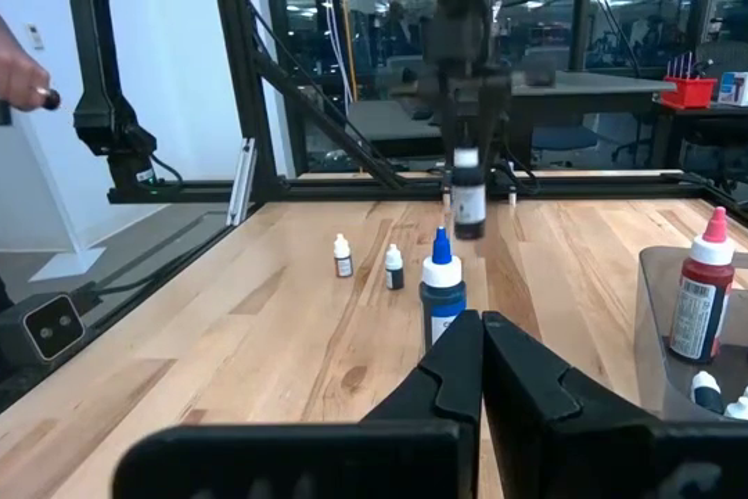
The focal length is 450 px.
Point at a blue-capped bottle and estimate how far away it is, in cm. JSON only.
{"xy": [441, 289], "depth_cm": 31.3}
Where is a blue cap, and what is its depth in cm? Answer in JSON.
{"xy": [441, 258], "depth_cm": 31.3}
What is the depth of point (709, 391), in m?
0.296
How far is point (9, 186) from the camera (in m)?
2.526
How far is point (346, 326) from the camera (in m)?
0.419
